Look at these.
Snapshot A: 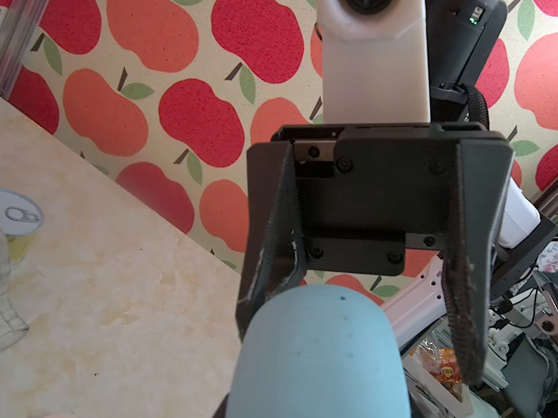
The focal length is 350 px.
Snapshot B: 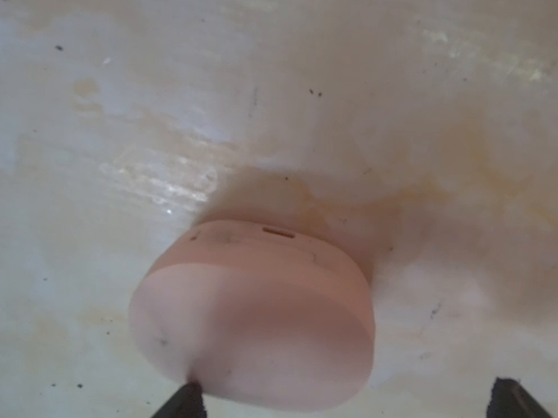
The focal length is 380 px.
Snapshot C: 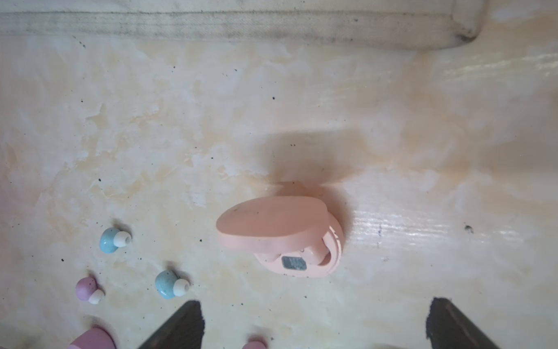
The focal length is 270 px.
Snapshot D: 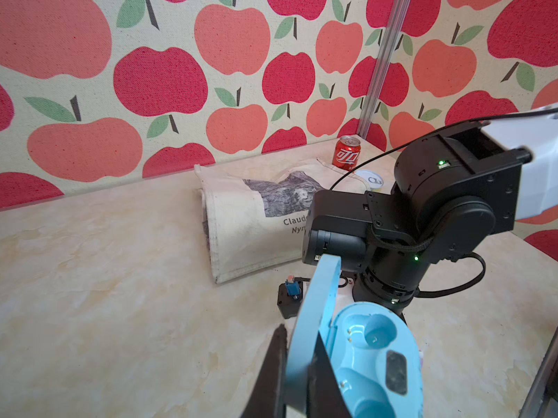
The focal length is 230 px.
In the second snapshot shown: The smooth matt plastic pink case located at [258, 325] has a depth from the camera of 9.0 cm.
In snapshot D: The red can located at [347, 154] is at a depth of 58.0 cm.
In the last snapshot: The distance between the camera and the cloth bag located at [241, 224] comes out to 39.8 cm.
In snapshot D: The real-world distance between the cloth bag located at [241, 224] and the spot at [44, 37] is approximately 44.4 cm.
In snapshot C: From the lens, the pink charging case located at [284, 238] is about 12.2 cm away.
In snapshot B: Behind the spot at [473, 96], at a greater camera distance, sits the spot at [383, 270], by 2.5 cm.
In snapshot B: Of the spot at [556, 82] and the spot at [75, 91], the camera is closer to the spot at [556, 82].
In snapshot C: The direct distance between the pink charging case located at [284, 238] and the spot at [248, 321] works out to 13.8 cm.
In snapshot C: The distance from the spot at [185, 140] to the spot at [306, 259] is 11.3 cm.
